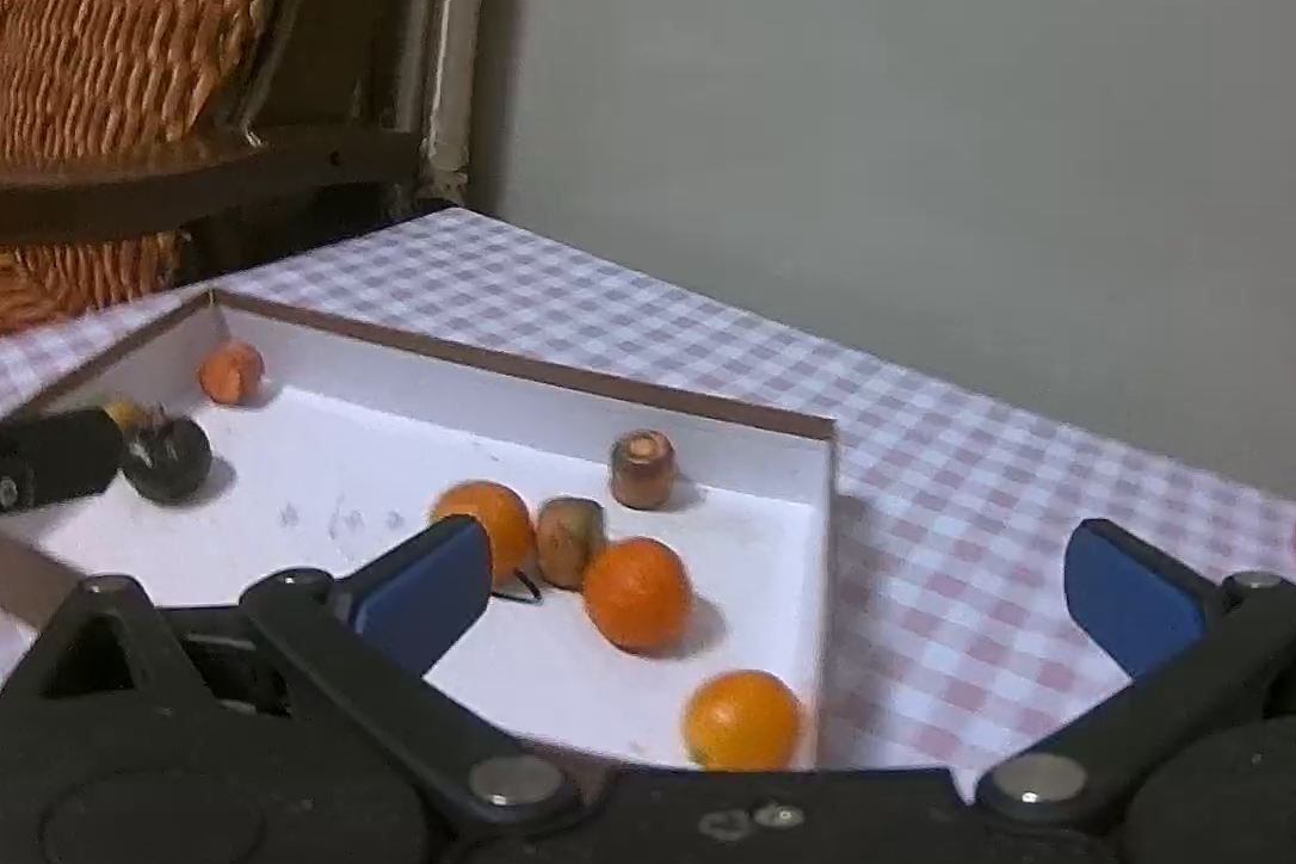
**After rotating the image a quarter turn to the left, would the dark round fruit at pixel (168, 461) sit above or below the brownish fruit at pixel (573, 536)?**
Below.

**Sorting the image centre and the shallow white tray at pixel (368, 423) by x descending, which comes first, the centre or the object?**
The centre.

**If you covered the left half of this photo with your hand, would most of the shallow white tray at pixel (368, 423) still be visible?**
No.

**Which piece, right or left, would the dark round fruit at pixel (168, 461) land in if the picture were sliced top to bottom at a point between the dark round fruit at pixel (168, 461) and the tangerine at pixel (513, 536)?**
Left.

